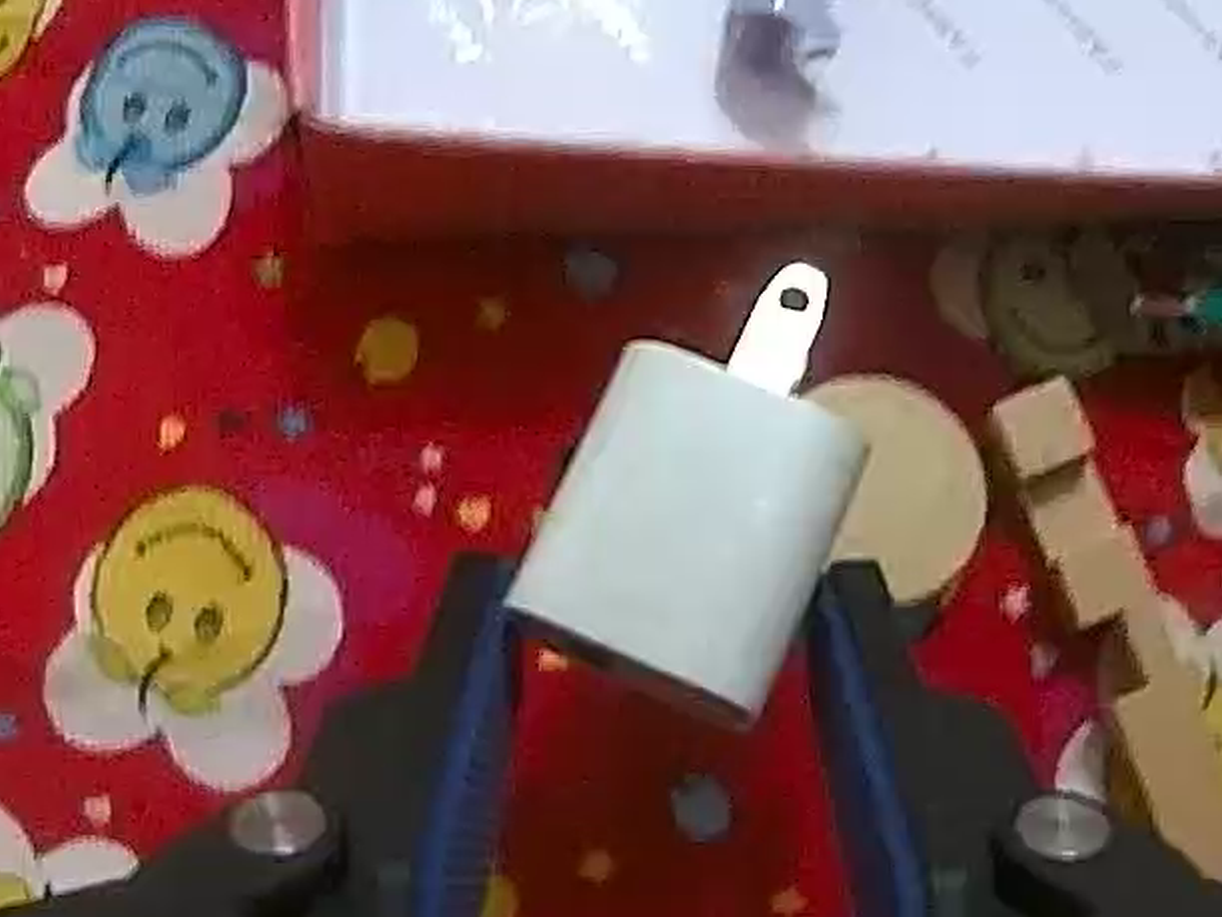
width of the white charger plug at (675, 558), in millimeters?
24 mm or so.
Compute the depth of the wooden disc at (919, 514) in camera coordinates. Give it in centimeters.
The camera is 15.0 cm from the wooden disc at (919, 514).
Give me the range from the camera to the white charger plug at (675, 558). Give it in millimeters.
It's roughly 105 mm from the lens.
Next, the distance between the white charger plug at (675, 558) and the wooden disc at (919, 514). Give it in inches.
It comes to 2.2 in.
